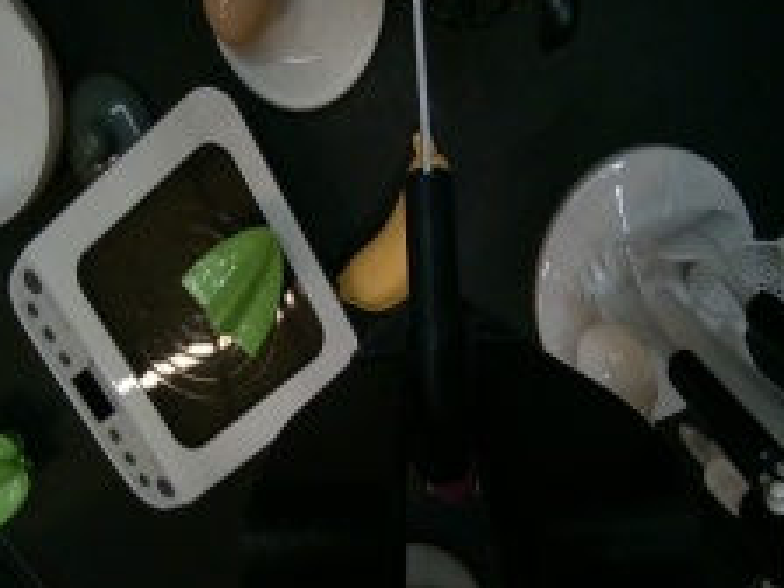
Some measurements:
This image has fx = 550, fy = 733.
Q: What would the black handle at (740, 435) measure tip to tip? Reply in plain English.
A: 5.5cm.
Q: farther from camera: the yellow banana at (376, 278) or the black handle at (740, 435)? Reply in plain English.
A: I think the yellow banana.
